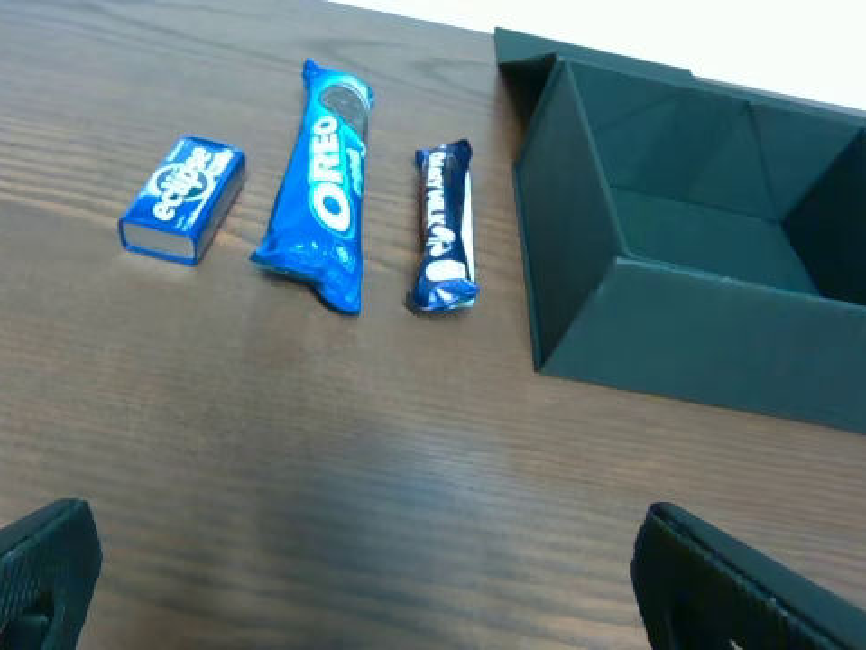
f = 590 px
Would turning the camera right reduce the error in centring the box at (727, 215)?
Yes.
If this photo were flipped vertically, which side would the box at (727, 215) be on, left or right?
Right.
